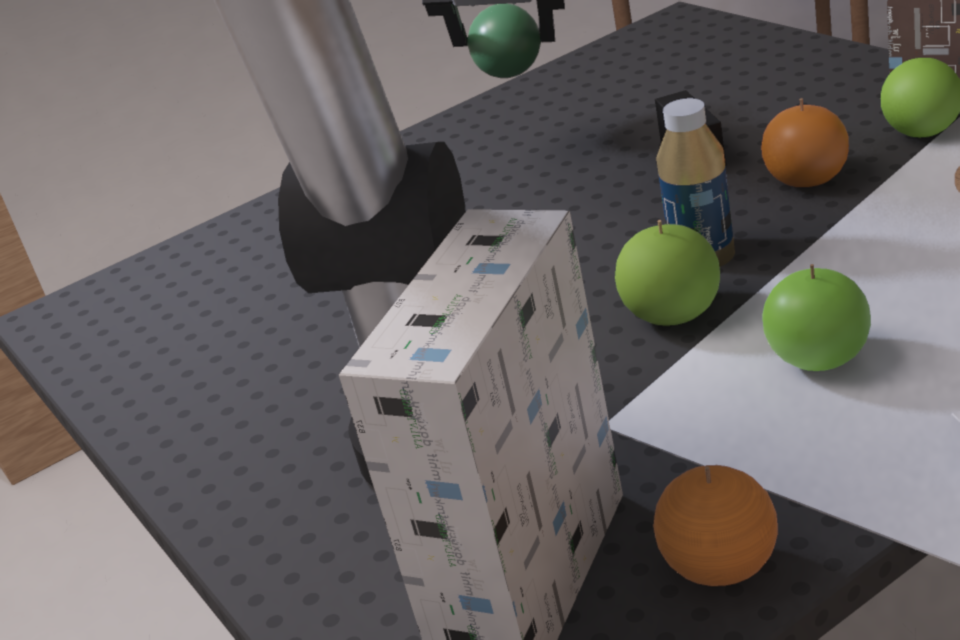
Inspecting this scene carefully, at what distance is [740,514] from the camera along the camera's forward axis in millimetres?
704

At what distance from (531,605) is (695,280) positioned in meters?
0.321

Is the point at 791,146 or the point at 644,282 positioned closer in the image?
the point at 644,282

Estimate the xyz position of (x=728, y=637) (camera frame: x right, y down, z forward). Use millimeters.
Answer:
(133, 170, 706)

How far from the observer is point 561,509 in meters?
0.725

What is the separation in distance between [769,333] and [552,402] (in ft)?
0.750

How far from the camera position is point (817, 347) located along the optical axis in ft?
2.787

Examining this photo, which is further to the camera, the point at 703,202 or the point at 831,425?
the point at 703,202

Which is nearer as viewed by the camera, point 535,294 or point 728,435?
point 535,294

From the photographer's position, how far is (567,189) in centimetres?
118.7

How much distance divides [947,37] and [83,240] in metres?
2.087

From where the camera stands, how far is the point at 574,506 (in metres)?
0.743

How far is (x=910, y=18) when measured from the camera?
1140 mm

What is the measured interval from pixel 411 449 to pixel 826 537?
0.882 ft

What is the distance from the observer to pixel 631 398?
90.3 centimetres

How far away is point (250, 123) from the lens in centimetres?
318.4

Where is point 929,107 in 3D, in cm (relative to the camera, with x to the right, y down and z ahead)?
(37.3, -17.6, 109.0)
